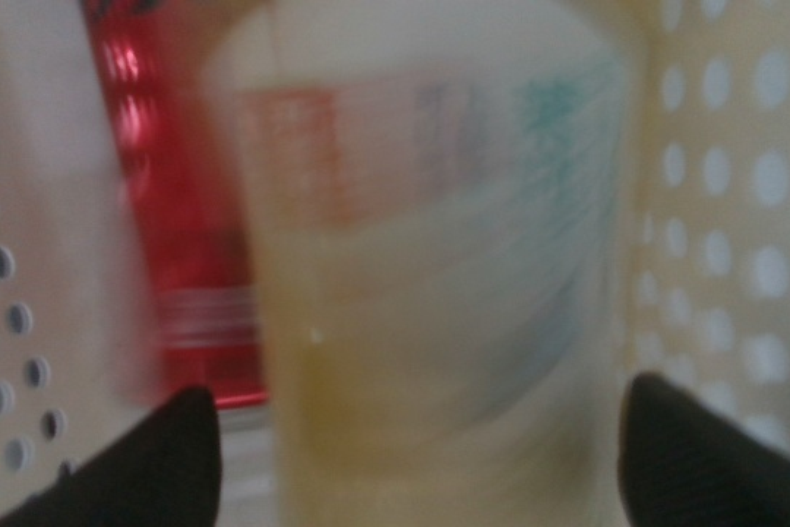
Operator: Which is closer to the gripper's fingertips, the blurred tea bottle at (433, 278) or the red can at (170, 218)?
Robot: blurred tea bottle
